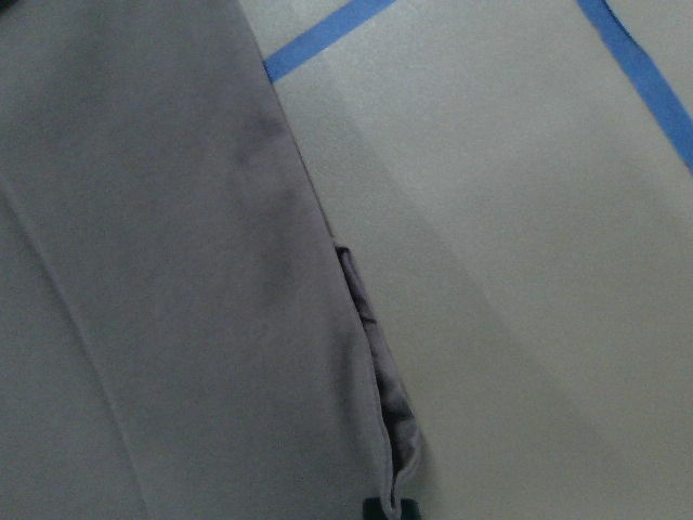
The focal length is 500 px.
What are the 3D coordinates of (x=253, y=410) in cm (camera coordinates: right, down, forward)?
(-3.7, 5.9, 19.5)

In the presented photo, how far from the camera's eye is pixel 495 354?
0.18 metres

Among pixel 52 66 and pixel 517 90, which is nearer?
pixel 517 90

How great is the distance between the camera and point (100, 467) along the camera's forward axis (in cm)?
21.1

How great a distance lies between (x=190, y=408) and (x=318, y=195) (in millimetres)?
100

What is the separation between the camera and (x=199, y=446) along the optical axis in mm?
200

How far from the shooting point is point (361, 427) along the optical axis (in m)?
0.19

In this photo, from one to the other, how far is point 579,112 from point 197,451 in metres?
0.20

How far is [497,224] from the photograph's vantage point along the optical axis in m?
0.18

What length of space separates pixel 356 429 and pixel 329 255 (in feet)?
0.22

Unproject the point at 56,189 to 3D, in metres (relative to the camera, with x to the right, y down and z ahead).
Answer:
(-0.125, -0.030, 0.215)

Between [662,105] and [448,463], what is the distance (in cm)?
14.9

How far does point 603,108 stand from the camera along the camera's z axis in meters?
0.18

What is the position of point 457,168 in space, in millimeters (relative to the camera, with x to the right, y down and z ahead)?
(41, -34, 187)

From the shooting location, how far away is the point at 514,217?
18.3 centimetres

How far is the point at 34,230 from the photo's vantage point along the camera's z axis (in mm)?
216

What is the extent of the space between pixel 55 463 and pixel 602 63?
270 millimetres

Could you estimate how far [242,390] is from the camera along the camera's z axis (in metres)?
0.20

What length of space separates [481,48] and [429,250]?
7.8cm

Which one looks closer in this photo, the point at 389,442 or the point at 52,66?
the point at 389,442

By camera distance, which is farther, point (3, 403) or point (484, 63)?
point (3, 403)
